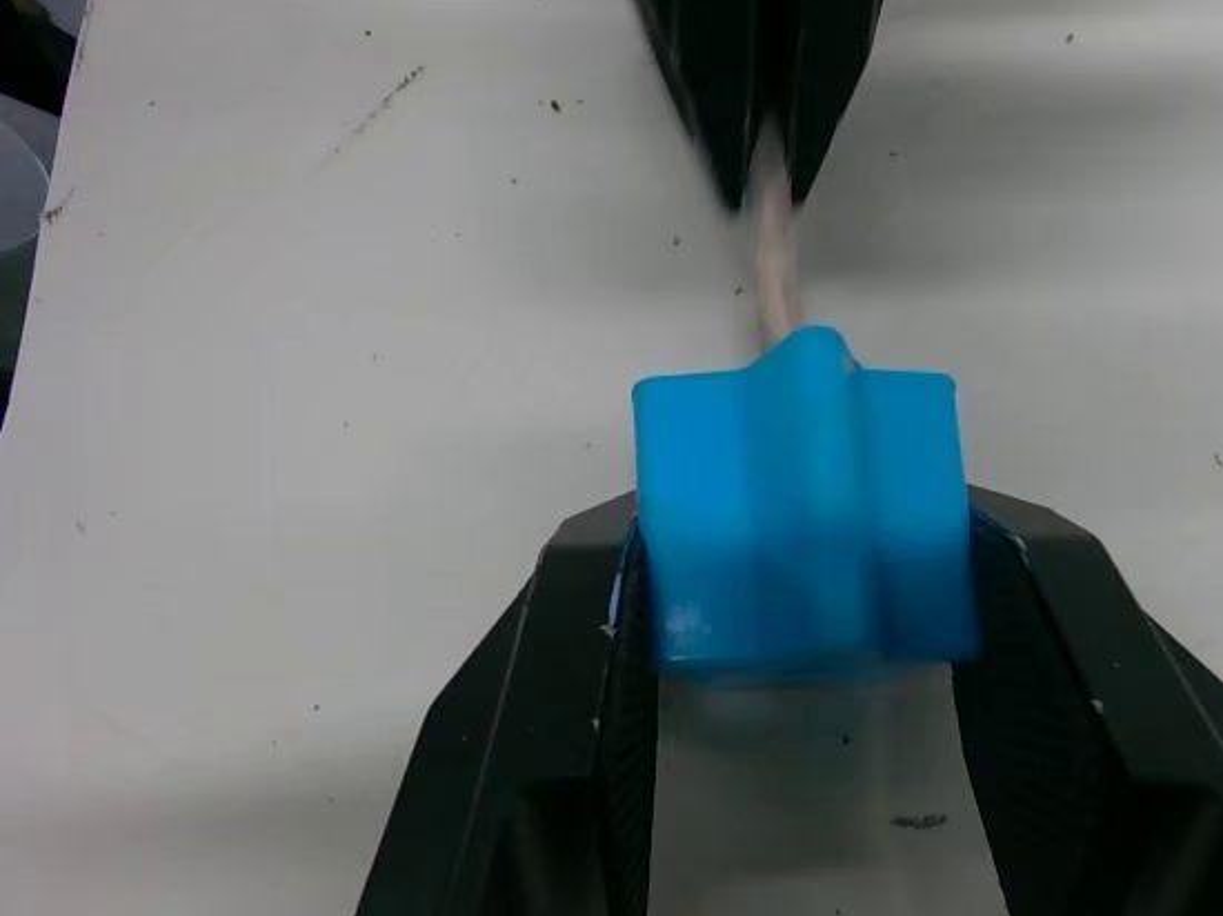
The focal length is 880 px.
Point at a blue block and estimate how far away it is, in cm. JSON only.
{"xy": [806, 519], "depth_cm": 7.6}
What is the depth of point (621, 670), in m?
0.068
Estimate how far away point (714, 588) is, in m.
0.078
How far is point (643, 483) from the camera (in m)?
0.082
